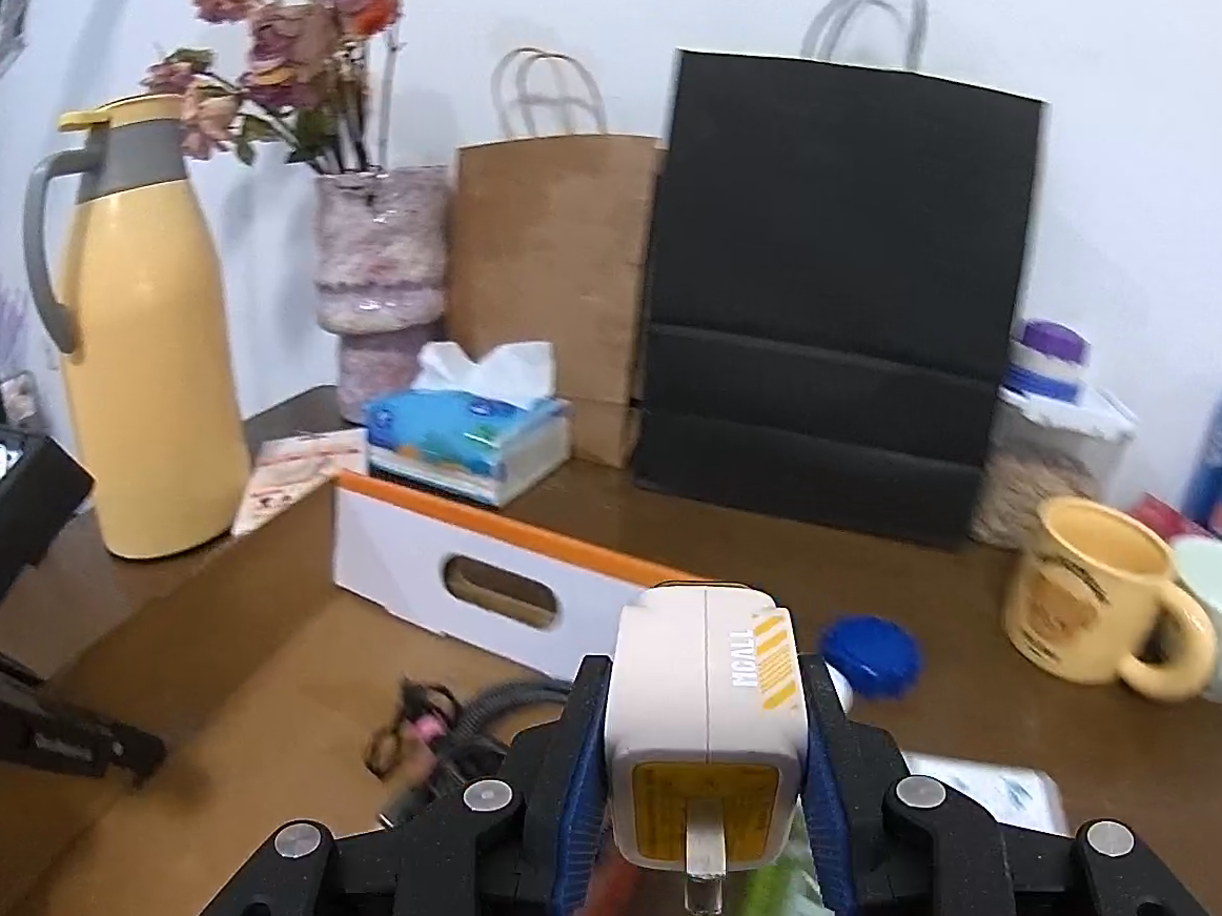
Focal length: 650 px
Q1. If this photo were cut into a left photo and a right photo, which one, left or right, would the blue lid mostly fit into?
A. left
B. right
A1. B

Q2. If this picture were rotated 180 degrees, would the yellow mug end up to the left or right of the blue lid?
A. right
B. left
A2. B

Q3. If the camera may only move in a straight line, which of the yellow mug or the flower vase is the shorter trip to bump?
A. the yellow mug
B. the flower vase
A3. A

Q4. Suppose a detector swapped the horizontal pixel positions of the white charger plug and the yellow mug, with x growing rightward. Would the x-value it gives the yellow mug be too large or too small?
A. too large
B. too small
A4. B

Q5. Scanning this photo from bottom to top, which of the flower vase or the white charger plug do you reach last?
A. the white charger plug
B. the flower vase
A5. B

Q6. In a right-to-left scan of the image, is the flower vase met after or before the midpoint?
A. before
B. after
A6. B

